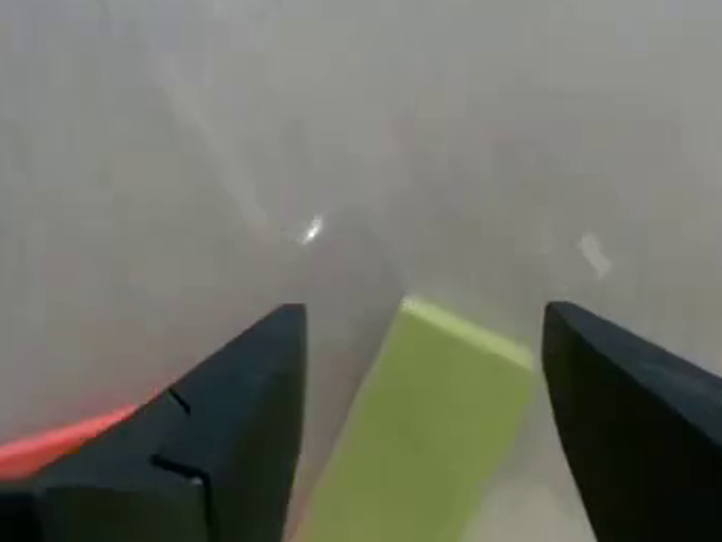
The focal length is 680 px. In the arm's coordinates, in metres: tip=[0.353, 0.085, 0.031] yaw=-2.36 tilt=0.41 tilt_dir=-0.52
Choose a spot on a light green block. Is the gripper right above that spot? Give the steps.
Light green block: at (421, 448)
Going straight down, the gripper lands at: (445, 319)
Offset right in the picture ≈ -0.005 m
Offset up in the picture ≈ -0.026 m
Picture right, in the arm's axes = (cos(yaw), sin(yaw)) = (cos(-2.36), sin(-2.36)) = (-0.710, -0.704)
Picture up, in the arm's axes = (-sin(yaw), cos(yaw)) = (0.704, -0.710)
Move = offset right × picture right + offset up × picture up = -0.005 × (-0.710, -0.704) + (-0.026) × (0.704, -0.710) = (-0.015, 0.022) m
Target = tip + move = (0.353, 0.085) + (-0.015, 0.022) = (0.338, 0.107) m
Distance to move = √((-0.015)² + 0.022²) = 0.027 m
Lined up (within 0.02 m)? 0.027 ≥ 0.02, so no
